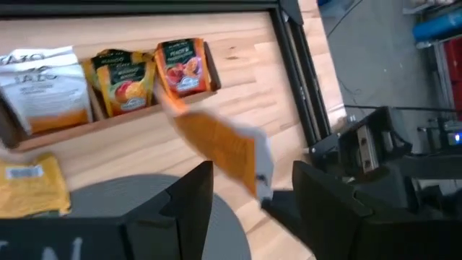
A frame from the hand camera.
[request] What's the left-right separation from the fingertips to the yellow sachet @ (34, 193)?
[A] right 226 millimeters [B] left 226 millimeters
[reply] B
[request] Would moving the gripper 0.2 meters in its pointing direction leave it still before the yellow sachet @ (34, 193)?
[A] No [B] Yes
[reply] A
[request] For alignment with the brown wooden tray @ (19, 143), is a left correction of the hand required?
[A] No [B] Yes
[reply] B
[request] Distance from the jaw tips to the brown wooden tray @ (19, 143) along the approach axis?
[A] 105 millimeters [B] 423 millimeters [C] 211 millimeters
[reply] A
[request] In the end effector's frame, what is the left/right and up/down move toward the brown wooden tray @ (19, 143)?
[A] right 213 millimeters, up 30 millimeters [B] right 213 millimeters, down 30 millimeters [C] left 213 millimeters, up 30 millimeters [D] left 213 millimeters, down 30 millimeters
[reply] D
